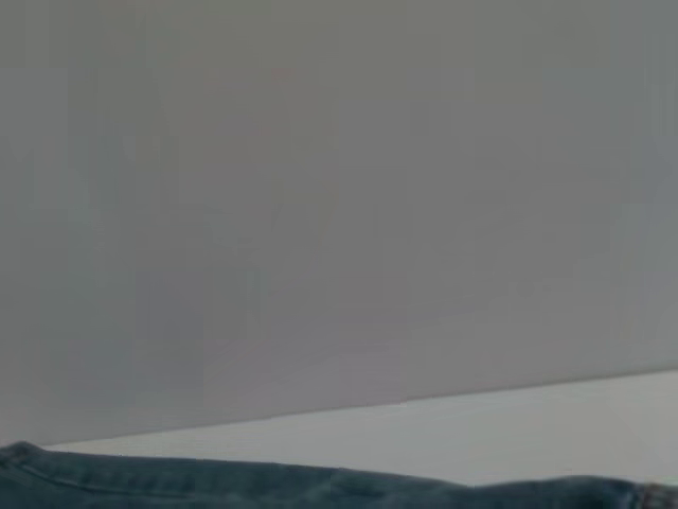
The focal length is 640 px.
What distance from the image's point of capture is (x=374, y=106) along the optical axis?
1.035 feet

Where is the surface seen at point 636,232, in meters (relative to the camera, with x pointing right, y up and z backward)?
(0.144, 0.012, -0.321)

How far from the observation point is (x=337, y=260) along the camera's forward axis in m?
0.35

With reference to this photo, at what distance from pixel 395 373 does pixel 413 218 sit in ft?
0.32

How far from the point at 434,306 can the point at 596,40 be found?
153 mm

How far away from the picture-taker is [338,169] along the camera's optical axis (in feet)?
1.08

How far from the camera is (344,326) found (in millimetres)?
363

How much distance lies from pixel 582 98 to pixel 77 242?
0.893 feet

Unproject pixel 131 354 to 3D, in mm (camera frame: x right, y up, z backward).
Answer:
(-128, -59, -386)

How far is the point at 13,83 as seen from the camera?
0.33 meters

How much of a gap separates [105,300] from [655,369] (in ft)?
1.01

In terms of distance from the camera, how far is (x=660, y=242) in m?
0.32

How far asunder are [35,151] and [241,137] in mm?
110

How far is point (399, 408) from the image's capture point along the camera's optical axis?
0.38 m

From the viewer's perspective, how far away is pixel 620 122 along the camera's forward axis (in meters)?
0.30

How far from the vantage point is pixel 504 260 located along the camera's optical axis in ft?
1.10

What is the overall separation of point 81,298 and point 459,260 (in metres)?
0.21

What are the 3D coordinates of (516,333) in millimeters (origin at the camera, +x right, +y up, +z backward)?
(93, -42, -352)
